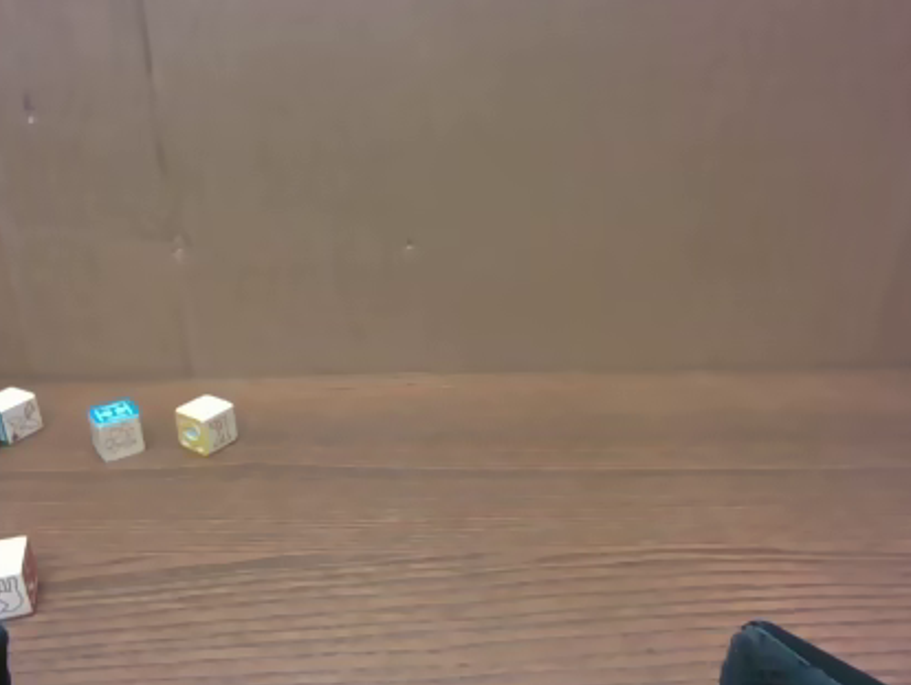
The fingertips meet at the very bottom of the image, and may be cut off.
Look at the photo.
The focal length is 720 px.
Input: Tell me how far the end effector's fingertips are from the small cube at (205, 426).
Output: 426mm
